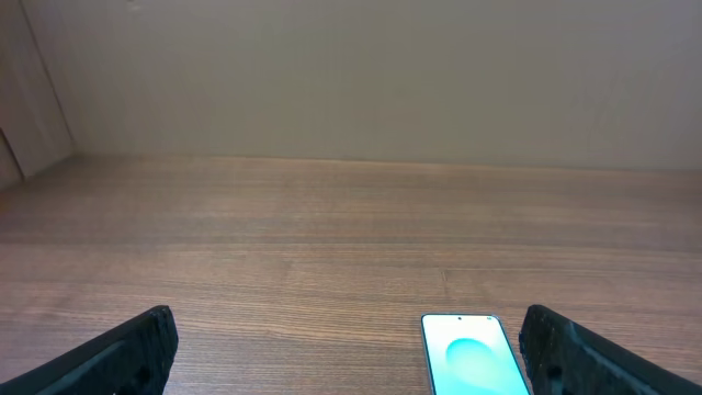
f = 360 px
the spot at column 69, row 25 depth (from camera): 54.5 cm
dist the spot at column 371, row 156 to the spot at column 69, row 25: 51.5 cm
proximity winner the spot at column 414, row 131 vs the spot at column 421, row 243: the spot at column 421, row 243
Distance (the spot at column 421, row 243, the spot at column 264, row 243): 18.4 cm
